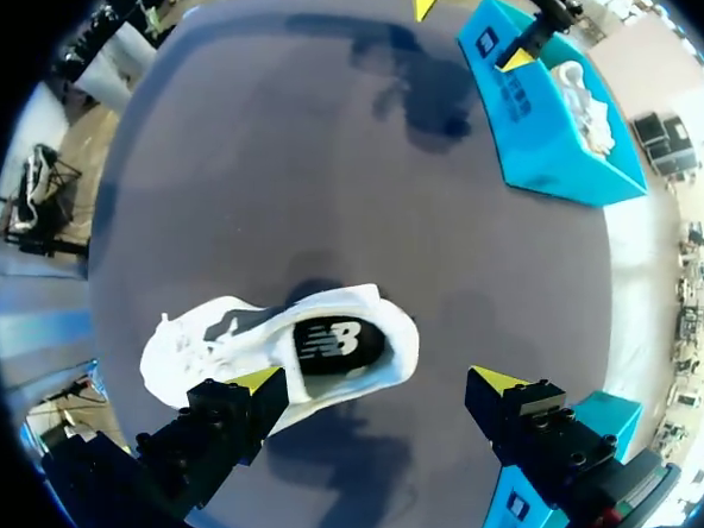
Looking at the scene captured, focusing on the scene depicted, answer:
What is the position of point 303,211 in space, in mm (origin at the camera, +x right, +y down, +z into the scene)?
(-53, -57, 264)

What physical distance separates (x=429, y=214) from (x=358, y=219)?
84 millimetres

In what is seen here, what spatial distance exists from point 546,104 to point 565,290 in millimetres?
290

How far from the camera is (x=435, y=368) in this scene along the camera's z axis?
0.264 meters

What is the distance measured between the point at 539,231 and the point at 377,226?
25.2 cm

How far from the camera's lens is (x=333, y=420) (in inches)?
9.71

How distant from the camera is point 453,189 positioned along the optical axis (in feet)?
0.935

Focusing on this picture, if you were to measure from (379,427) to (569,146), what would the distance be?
15.43 inches

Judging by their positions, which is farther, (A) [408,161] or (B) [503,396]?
(A) [408,161]

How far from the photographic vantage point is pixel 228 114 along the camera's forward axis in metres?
0.264

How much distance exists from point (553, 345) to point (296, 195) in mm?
428

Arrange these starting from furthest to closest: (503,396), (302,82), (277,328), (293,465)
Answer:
(302,82) > (293,465) > (277,328) > (503,396)

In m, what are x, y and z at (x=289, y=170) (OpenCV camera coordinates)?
(-0.072, -0.106, 0.266)

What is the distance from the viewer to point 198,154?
10.08 inches

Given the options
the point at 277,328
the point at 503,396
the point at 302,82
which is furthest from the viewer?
the point at 302,82

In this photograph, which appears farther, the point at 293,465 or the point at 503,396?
the point at 293,465

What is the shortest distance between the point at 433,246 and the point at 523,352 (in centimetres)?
20.8

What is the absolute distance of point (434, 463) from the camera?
0.251 meters

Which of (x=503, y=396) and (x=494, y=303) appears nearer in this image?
(x=503, y=396)

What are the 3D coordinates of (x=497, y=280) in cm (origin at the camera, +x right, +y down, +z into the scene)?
(18.5, 1.9, 28.1)

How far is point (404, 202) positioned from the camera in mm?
276

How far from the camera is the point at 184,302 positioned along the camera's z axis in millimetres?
241

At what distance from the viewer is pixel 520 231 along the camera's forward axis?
0.959 feet
